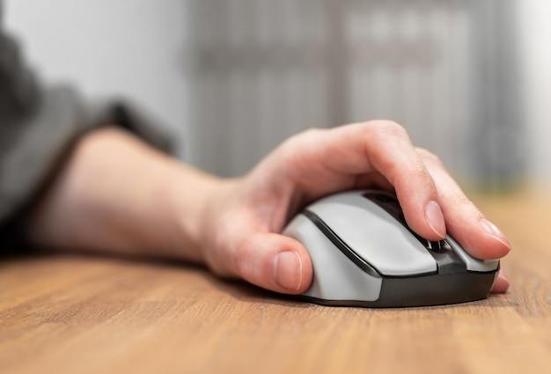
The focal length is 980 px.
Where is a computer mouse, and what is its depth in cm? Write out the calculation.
Pixel: (383, 257)
Edges: (286, 227), (490, 289)
Apparent size = sqrt((490 - 286)^2 + (289 - 227)^2) = 213 px
Real size: about 8.0 cm
Distance from the camera = focal length * real size / apparent size = 980 * 8.0 / 213 = 36.8 cm
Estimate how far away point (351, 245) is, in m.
0.37
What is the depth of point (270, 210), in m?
0.42
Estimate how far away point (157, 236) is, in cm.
50.9
